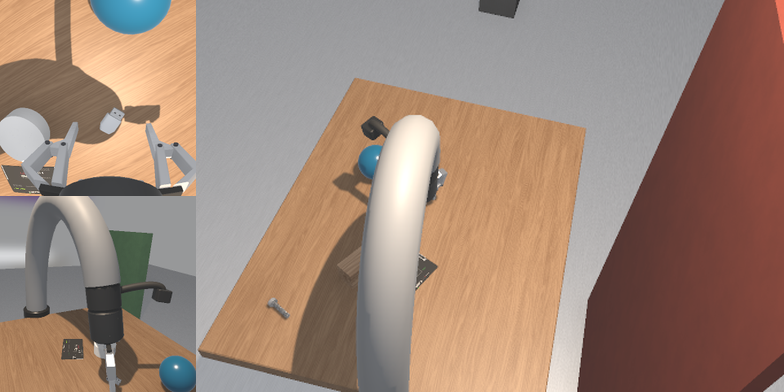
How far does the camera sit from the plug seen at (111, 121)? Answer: Depth: 18.1 cm.
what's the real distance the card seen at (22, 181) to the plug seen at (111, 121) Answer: I get 15.9 cm.
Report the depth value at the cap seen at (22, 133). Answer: It's roughly 16.0 cm from the lens.
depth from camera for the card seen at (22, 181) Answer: Close to 20.9 cm.
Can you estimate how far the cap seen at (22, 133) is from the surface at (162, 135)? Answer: The distance is about 16.1 cm.
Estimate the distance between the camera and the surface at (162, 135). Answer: About 20.0 cm from the camera.
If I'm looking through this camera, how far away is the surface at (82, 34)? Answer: About 16.1 cm from the camera.
